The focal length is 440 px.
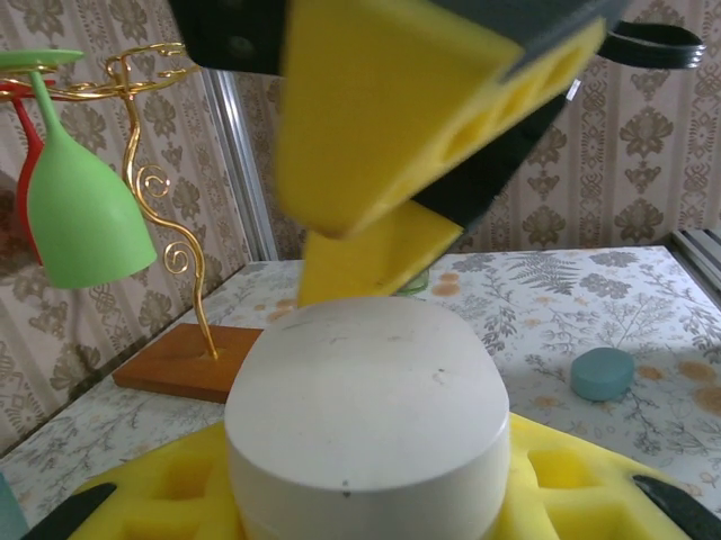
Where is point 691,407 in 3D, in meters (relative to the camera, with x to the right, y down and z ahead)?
(0.268, 0.113, 0.357)

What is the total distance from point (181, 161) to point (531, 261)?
0.577m

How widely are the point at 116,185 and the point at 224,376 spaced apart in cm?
22.9

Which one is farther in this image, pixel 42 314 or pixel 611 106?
pixel 611 106

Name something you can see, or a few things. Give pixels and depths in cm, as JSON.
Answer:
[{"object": "white charging case", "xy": [366, 406], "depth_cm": 5.8}]

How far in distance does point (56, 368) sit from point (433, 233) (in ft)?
1.766

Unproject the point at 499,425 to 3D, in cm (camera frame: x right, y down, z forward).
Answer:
(1.7, 2.0, 5.6)

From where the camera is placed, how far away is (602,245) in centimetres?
71.7

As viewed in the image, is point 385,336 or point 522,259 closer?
point 385,336

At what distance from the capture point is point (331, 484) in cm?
4.8

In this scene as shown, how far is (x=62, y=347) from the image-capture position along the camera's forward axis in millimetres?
515

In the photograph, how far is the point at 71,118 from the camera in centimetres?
53.5

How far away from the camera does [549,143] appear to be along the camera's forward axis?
67.8cm

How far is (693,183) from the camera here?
2.116ft

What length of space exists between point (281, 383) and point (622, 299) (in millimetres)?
561

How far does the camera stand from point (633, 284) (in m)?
0.552

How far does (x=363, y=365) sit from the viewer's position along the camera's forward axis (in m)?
0.066

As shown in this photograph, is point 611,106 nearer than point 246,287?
Yes
